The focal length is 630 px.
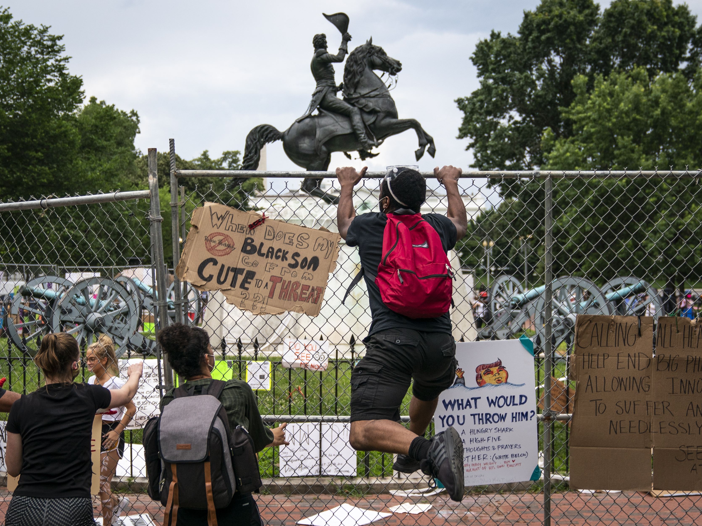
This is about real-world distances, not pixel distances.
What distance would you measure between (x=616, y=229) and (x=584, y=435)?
64.3 ft

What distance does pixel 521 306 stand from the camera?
9893 mm

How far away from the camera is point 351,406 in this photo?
2905mm

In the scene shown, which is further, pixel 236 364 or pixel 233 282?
pixel 236 364

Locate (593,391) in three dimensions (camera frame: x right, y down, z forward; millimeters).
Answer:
(1364, 724, 3546)

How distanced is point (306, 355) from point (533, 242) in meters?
24.2

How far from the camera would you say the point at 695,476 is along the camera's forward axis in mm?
3577

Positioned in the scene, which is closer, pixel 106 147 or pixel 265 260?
pixel 265 260

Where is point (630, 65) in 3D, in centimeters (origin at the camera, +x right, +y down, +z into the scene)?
(1285, -909, 2890)

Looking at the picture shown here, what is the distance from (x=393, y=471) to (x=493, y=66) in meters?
27.4

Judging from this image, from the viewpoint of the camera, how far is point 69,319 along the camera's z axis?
9.44m

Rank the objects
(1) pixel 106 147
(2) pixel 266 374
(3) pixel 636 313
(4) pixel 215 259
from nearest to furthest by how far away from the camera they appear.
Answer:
(4) pixel 215 259 → (2) pixel 266 374 → (3) pixel 636 313 → (1) pixel 106 147

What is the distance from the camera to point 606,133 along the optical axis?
23.1 meters

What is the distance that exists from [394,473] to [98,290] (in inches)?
202

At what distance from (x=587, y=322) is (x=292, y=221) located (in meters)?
9.22

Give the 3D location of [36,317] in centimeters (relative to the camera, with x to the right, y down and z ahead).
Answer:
(-520, 91, 1056)

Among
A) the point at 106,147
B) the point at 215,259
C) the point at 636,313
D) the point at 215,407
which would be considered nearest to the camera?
the point at 215,407

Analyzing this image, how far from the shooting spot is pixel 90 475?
116 inches

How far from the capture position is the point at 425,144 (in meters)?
11.4

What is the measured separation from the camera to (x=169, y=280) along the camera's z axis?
1952 centimetres

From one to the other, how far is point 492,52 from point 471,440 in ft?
95.5

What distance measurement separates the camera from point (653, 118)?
22074 mm

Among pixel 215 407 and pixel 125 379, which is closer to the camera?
pixel 215 407
